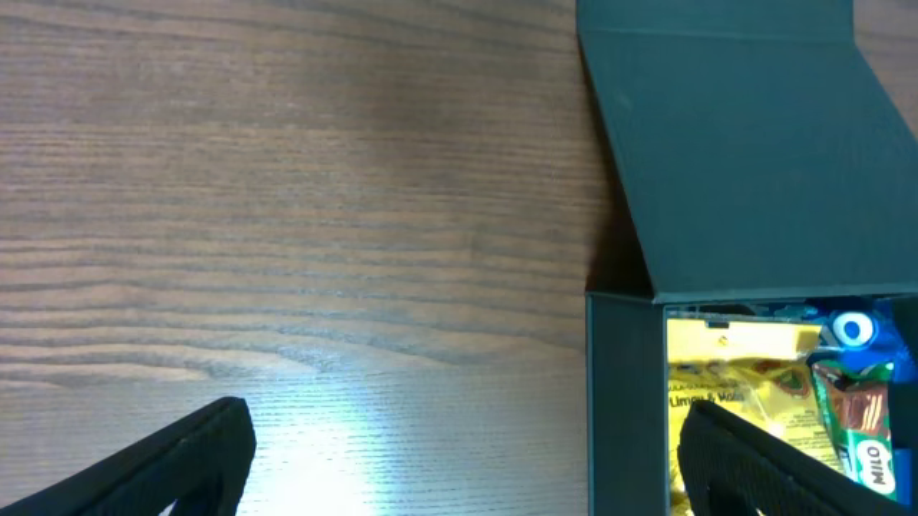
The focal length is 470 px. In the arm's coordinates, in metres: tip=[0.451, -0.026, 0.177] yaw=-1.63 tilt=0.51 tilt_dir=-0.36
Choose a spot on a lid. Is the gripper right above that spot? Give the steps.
Lid: at (763, 141)
Going straight down, the gripper lands at: (410, 323)
Error right in the picture: about 0.197 m
Error up in the picture: about 0.107 m
Picture right, in the arm's axes = (cos(yaw), sin(yaw)) = (cos(-1.63), sin(-1.63)) = (-0.059, -0.998)
Picture up, in the arm's axes = (-sin(yaw), cos(yaw)) = (0.998, -0.059)
Move = error right * picture right + error up * picture up = 0.197 * (-0.059, -0.998) + 0.107 * (0.998, -0.059) = (0.095, -0.203) m
New position = tip + move = (0.451, -0.026) + (0.095, -0.203) = (0.546, -0.229) m
Distance to move = sqrt(0.095^2 + (-0.203)^2) = 0.224 m
Lined up (within 0.02 m)? 0.224 >= 0.02, so no
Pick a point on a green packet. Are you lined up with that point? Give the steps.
Green packet: at (852, 393)
Going straight down, the gripper lands at: (410, 323)
Error right in the picture: about 0.219 m
Error up in the picture: about -0.029 m
Picture right, in the arm's axes = (cos(yaw), sin(yaw)) = (cos(-1.63), sin(-1.63)) = (-0.059, -0.998)
Picture up, in the arm's axes = (-sin(yaw), cos(yaw)) = (0.998, -0.059)
Move = error right * picture right + error up * picture up = 0.219 * (-0.059, -0.998) + (-0.029) * (0.998, -0.059) = (-0.042, -0.217) m
New position = tip + move = (0.451, -0.026) + (-0.042, -0.217) = (0.409, -0.243) m
Distance to move = sqrt((-0.042)^2 + (-0.217)^2) = 0.221 m
Lined up (within 0.02 m)? 0.221 >= 0.02, so no
